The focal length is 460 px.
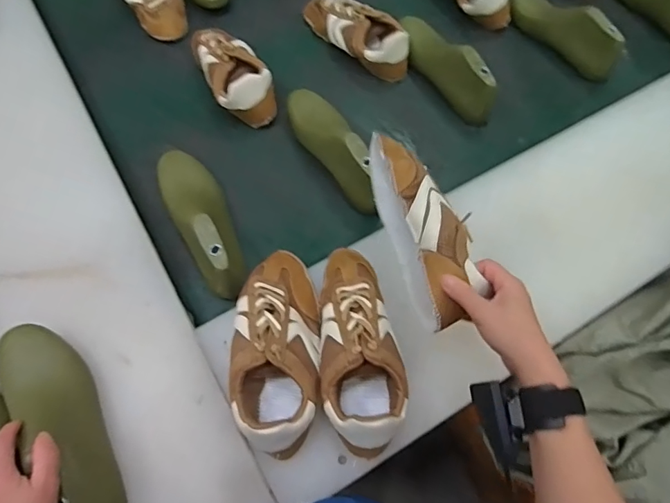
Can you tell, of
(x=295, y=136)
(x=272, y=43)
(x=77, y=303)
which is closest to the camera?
(x=77, y=303)

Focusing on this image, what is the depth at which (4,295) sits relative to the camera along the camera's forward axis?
0.586 m

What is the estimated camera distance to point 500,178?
0.644 m

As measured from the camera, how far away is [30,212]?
649 millimetres

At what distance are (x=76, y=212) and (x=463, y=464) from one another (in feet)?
3.390

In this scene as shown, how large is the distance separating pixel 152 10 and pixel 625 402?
3.234ft

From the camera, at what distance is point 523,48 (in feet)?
2.876

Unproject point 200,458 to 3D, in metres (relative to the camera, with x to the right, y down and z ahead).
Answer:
(-0.151, 0.231, 0.519)

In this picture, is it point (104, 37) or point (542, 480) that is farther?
point (104, 37)

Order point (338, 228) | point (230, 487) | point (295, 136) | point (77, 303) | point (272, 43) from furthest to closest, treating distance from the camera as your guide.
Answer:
point (272, 43) > point (295, 136) > point (338, 228) > point (77, 303) > point (230, 487)

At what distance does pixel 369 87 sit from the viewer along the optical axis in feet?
2.776

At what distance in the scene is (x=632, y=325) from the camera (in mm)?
618

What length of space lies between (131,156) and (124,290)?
23.8cm

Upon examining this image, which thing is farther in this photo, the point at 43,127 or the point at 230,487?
the point at 43,127

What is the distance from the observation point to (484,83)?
0.729 metres

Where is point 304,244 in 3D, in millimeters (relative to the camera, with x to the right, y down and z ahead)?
(-45, -11, 678)

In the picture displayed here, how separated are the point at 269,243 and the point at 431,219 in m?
0.285

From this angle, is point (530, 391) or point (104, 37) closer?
point (530, 391)

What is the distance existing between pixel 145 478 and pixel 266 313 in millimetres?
222

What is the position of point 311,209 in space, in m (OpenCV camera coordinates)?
(-0.036, -0.063, 0.700)

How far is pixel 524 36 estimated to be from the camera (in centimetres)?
88.8

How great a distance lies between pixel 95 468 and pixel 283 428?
0.648ft

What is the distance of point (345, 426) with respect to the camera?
0.469 meters
